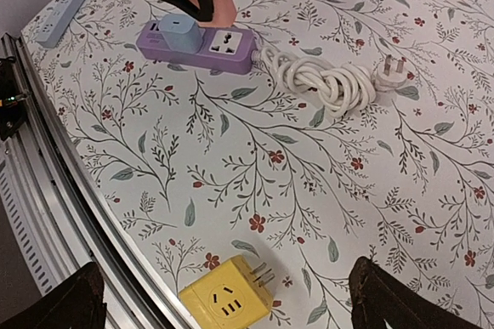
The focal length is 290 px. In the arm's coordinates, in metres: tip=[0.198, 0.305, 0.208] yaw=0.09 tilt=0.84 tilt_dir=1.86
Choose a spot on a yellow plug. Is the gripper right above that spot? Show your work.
Yellow plug: pixel (230, 298)
Going straight down, the gripper lands at: (269, 254)
Offset right in the image ≈ -0.028 m
Offset up in the image ≈ -0.035 m
Image right, in the arm's axes = (cos(yaw), sin(yaw)) = (cos(0.09), sin(0.09)) = (0.996, 0.090)
Image up, in the arm's axes = (-sin(yaw), cos(yaw)) = (-0.090, 0.996)
Move = offset right × image right + offset up × image up = -0.028 × (0.996, 0.090) + (-0.035) × (-0.090, 0.996) = (-0.025, -0.037) m
Target = tip + move = (0.198, 0.305) + (-0.025, -0.037) = (0.173, 0.268) m
Distance to move = √((-0.025)² + (-0.037)²) = 0.045 m
Lined up (within 0.02 m)? 0.045 ≥ 0.02, so no
